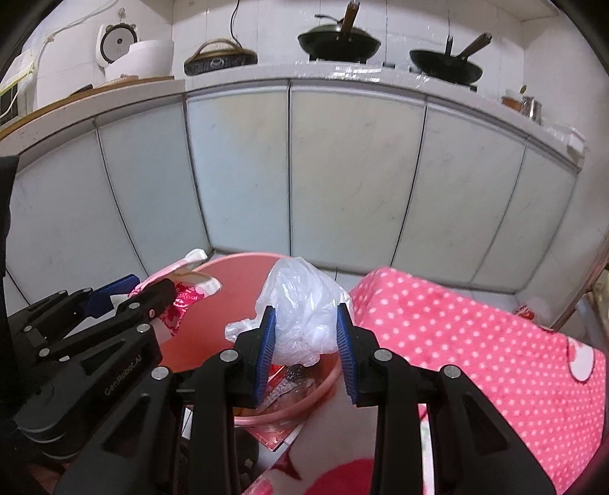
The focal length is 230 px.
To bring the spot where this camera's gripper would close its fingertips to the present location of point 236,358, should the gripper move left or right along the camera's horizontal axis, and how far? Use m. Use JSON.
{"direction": "left", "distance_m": 0.025}

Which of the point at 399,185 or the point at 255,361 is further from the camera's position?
the point at 399,185

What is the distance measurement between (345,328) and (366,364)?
23 millimetres

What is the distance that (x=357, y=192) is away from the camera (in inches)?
28.25

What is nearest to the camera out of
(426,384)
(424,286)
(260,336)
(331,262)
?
(426,384)

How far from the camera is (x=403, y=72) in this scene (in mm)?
450

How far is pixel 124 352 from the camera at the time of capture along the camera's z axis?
0.061 m

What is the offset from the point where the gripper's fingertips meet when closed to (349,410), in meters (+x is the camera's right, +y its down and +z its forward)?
(0.036, 0.098, 0.033)

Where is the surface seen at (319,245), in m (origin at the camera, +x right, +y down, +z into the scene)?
(0.052, -0.020, 0.879)

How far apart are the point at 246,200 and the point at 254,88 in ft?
1.311

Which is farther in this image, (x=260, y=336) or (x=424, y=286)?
(x=424, y=286)

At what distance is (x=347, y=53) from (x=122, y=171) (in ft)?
2.686

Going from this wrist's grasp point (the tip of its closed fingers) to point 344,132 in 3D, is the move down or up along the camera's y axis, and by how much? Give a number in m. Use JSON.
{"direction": "up", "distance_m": 0.377}

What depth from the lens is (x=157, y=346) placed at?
0.265 feet

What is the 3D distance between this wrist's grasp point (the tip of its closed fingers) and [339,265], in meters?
0.803

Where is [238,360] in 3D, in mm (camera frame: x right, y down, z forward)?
(-23, 39, 74)

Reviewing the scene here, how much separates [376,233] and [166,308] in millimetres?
748

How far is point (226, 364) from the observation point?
0.232 feet

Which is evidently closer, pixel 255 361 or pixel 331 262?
pixel 255 361

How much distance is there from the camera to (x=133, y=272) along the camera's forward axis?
56.1 centimetres

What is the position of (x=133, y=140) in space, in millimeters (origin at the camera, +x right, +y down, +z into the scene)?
(-473, -304, 462)

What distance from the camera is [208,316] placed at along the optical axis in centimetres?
31.3

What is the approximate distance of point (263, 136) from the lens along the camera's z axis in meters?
0.662

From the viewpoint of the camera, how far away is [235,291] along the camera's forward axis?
0.334 metres

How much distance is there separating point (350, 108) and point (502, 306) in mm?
1061

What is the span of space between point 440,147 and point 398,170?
0.154m

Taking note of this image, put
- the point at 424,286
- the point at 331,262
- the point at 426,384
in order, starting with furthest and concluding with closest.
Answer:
the point at 331,262 > the point at 424,286 > the point at 426,384
